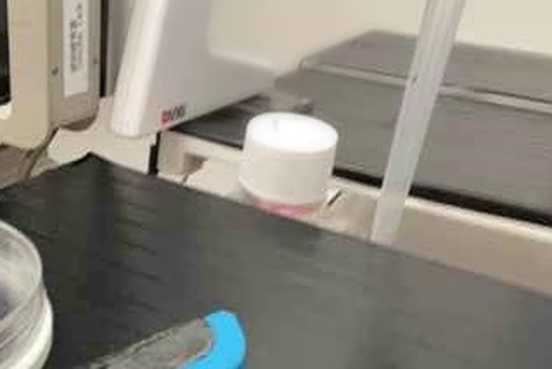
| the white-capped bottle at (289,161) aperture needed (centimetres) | 4 |
